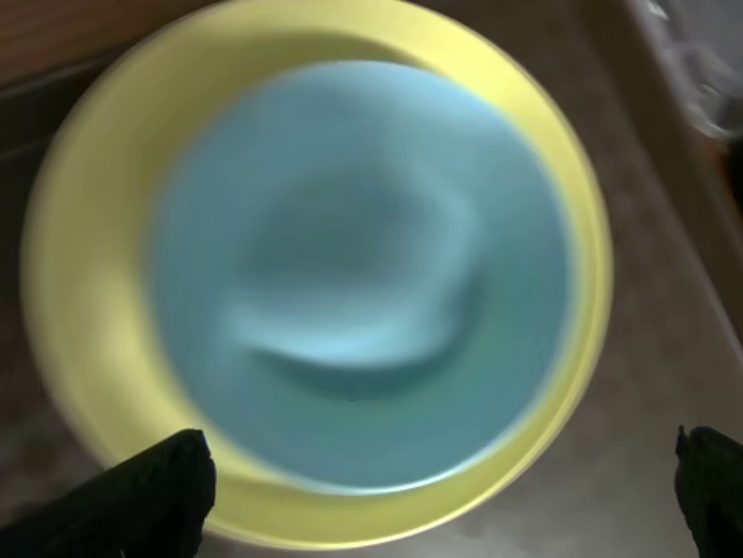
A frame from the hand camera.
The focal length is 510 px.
- the light-blue bowl real width: 0.15 m
- camera range to the light-blue bowl: 0.18 m
